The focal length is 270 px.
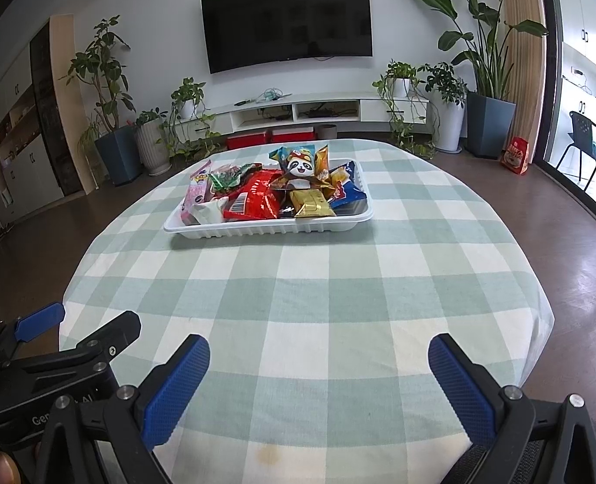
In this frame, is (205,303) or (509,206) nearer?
(205,303)

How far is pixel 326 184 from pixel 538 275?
1.14 meters

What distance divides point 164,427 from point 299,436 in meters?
0.12

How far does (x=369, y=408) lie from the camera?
0.16 m

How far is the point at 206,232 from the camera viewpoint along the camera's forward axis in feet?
1.10

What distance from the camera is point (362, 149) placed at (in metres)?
0.55

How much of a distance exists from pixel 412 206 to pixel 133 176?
103.80 inches

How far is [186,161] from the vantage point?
2.13m

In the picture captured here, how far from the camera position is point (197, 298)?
0.870 ft

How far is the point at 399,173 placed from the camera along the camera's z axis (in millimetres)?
453

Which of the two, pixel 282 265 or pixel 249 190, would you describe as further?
pixel 249 190

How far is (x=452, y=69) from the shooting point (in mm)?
1568

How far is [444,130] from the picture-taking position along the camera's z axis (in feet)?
5.89

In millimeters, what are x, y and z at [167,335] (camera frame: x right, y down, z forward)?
(-131, 89, 229)

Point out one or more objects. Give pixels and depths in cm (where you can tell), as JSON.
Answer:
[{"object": "red packet", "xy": [258, 202], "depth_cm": 34.3}, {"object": "TV", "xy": [286, 21]}, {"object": "panda packet", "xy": [299, 172], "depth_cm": 34.1}, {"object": "orange bag", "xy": [518, 156], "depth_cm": 150.3}, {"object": "small brown stain", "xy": [269, 454], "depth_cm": 13.7}]

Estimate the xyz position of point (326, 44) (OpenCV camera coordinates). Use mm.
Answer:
(201, -1643, 1751)

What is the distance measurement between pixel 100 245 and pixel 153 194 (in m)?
0.17

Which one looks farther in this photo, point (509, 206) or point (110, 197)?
point (110, 197)
